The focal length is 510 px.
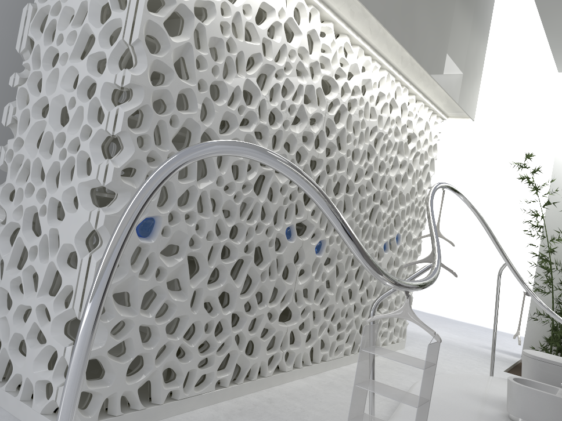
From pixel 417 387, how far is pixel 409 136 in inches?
119

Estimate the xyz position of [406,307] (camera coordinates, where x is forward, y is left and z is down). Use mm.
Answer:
(2742, -667, 515)

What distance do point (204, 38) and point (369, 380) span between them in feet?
7.41

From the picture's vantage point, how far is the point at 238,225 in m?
3.72

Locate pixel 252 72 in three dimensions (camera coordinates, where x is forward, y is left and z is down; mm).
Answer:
(3585, 200, -960)

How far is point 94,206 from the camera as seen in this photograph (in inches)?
113

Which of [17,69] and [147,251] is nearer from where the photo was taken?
[147,251]

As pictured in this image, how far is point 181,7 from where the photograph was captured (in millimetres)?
3005

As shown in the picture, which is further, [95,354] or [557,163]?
[557,163]

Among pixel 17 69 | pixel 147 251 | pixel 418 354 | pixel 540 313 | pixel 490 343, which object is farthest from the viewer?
pixel 490 343

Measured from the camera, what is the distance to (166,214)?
310 cm

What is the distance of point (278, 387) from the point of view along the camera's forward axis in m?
4.34

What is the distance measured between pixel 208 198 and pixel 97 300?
5.54ft

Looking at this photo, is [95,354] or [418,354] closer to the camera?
[95,354]

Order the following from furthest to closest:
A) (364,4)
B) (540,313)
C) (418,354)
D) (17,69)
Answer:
(540,313)
(418,354)
(17,69)
(364,4)

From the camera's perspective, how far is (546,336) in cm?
743

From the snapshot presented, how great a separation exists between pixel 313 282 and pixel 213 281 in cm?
123

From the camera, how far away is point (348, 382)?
4.84m

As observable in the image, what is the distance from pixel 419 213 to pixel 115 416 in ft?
15.8

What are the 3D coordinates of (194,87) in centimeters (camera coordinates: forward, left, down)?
(315, 53, -75)

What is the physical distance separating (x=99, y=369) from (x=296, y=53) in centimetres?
277

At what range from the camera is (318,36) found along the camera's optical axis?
4182 millimetres

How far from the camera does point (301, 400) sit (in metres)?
4.12
